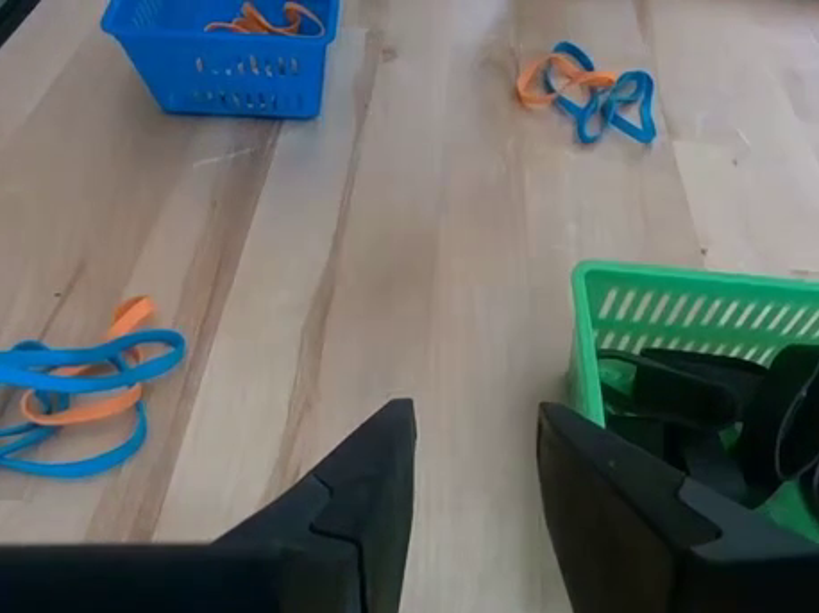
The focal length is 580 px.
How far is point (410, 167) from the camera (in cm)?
32.2
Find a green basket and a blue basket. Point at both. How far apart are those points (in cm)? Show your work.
Green basket: pixel (698, 311), depth ~ 23.0 cm
Blue basket: pixel (217, 72), depth ~ 30.0 cm
Offset across the image ~ 25.2 cm
Depth offset = 30.0 - 23.0 = 7.0 cm
Straight-line distance = sqrt(offset across the image**2 + depth offset**2) = sqrt(25.2**2 + 7.0**2) = 26.2 cm
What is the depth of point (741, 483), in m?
0.208
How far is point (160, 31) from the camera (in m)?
0.279
